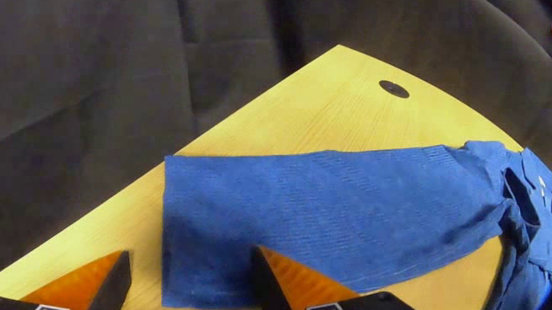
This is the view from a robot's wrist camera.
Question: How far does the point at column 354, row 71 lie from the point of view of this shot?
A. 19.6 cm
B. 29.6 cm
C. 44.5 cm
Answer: C.

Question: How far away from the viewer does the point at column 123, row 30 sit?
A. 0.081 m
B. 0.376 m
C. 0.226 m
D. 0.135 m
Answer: B.

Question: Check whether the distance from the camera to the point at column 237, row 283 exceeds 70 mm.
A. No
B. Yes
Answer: B.

